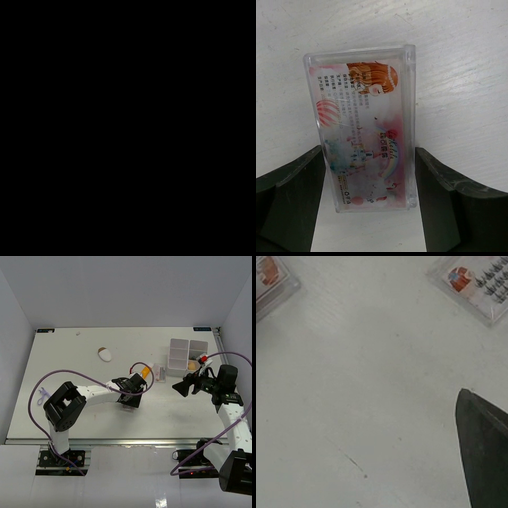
Which sits in front relative to the camera, pixel <256, 258> or pixel <430, 398>?
Pixel <430, 398>

Tell me the distance from the viewpoint to pixel <429, 453>. Answer in meters.
0.306 m

Distance of pixel <493, 271> relative to pixel <377, 285>, in meters?
0.088 m

In the actual world, pixel <342, 394> is how far from pixel <256, 258>, in meters?
0.142 m

Find the distance between pixel <342, 394> and the camera. Answer in meters.
0.332 m

How far away does pixel <493, 271> sit from the point where this was shot, in meters?
0.325 m

